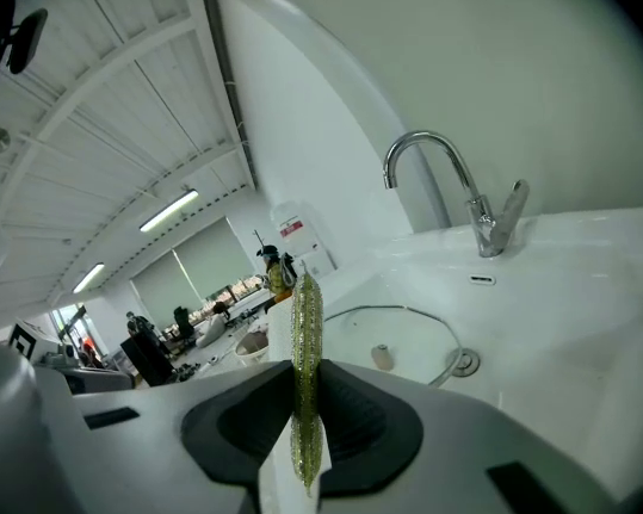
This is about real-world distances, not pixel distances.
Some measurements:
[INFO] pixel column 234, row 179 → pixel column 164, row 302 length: 12 feet.
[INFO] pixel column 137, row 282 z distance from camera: 11 feet.
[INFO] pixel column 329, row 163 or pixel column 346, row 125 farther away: Pixel column 329, row 163.
